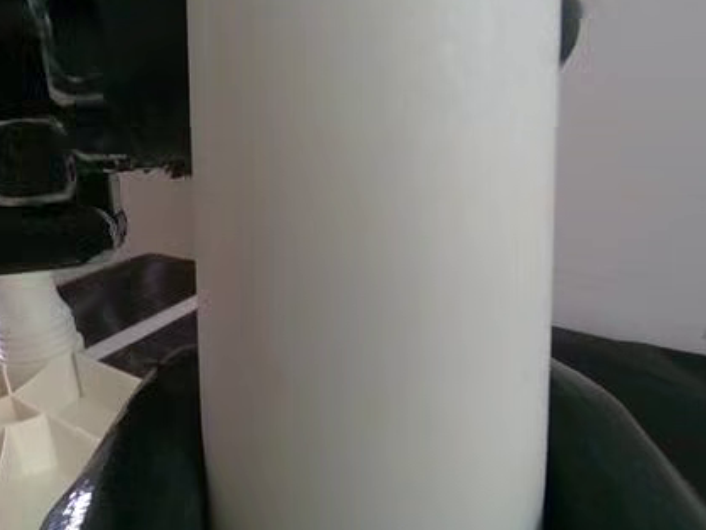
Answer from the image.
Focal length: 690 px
1. If you stretched a string from the smooth white plastic table leg at (368,319) straight to pixel (38,249), how long would it be?
My estimate is 2.2 inches.
2. Compute the depth of the smooth white plastic table leg at (368,319) in camera coordinates.
It's 2.3 inches away.
3. I'd like the distance from the camera to pixel (38,249).
Around 3.6 inches.
